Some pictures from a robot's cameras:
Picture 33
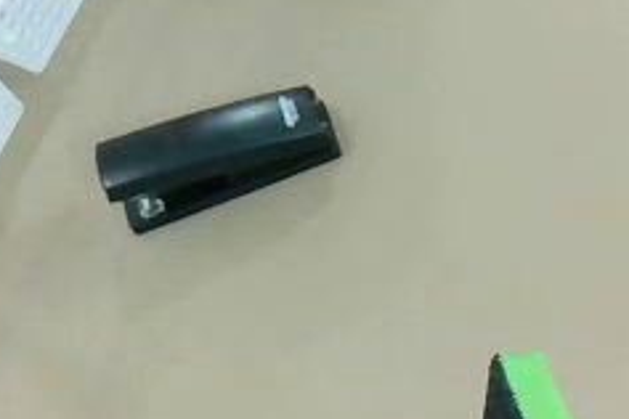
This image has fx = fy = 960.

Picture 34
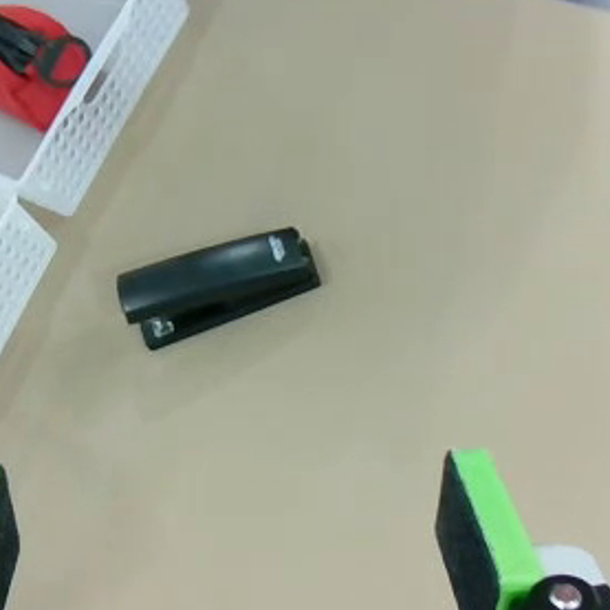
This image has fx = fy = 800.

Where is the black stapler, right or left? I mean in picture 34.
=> Left
